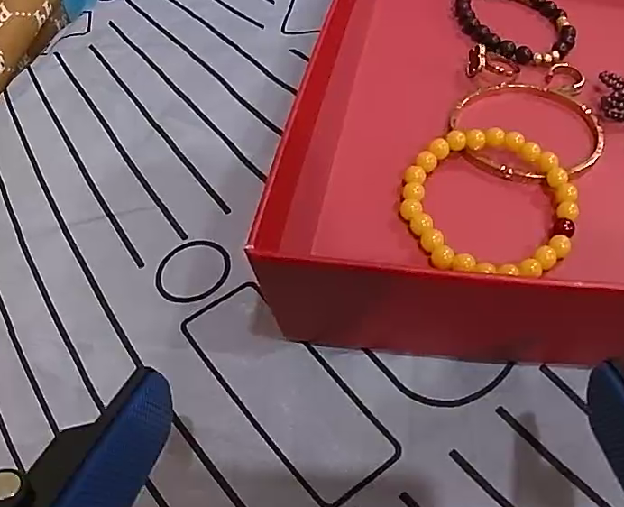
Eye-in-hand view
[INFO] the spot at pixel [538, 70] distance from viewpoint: 221 millimeters.
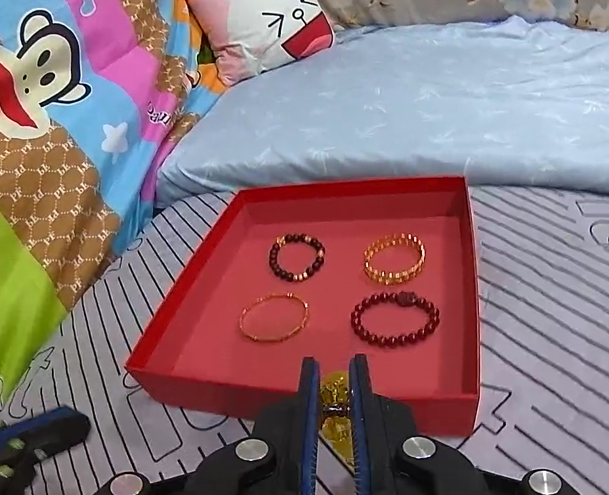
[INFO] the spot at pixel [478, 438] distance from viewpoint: 213 millimeters.
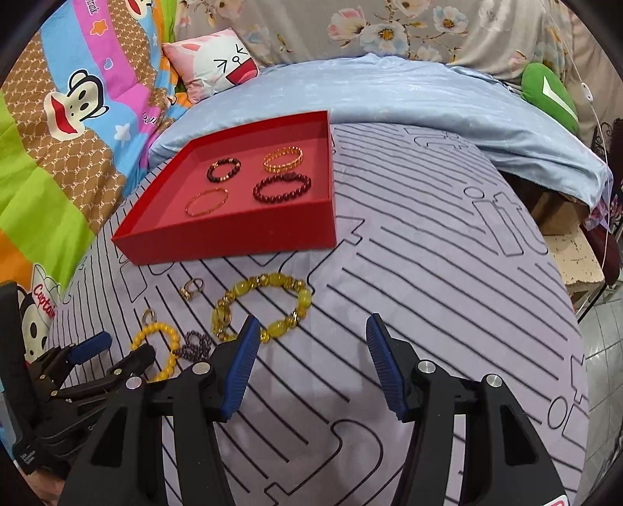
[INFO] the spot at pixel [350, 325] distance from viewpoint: 159 millimeters.
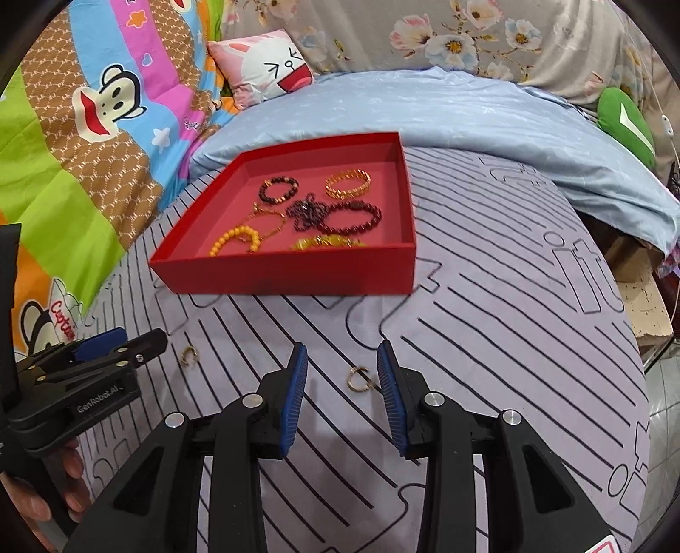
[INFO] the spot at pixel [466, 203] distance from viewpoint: 257 millimeters.
